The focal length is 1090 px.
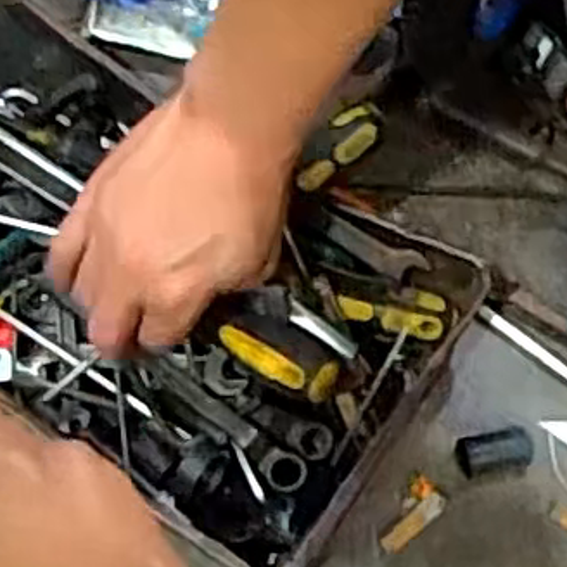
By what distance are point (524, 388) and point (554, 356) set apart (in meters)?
0.03

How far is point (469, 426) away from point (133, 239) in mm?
275

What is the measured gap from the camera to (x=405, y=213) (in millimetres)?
736

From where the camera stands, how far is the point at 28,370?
25.23 inches

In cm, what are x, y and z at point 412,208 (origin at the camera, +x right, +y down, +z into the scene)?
(8.6, -5.0, 73.5)

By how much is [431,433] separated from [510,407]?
0.173 feet

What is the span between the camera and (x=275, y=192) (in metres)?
0.49

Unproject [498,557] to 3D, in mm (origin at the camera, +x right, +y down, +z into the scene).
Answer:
(127, 162, 648)

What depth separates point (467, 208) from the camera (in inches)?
29.03

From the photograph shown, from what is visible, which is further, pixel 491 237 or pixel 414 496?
pixel 491 237

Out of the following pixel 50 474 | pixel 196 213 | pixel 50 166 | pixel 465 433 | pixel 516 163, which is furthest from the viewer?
pixel 516 163

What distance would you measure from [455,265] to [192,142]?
19.1 centimetres

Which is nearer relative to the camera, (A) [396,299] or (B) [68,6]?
(A) [396,299]

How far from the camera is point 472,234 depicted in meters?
0.73

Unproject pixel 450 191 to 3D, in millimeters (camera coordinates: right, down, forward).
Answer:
(111, -62, 736)

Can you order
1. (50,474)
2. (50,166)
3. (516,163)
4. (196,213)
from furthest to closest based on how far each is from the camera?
1. (516,163)
2. (50,166)
3. (196,213)
4. (50,474)

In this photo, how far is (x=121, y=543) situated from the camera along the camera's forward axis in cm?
13.9

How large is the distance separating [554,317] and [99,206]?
323 millimetres

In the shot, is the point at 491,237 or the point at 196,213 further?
the point at 491,237

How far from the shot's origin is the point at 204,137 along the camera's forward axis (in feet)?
1.58

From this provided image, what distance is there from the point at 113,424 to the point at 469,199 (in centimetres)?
28.3

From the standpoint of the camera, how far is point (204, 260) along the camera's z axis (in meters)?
0.50

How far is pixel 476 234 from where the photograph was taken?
733 mm
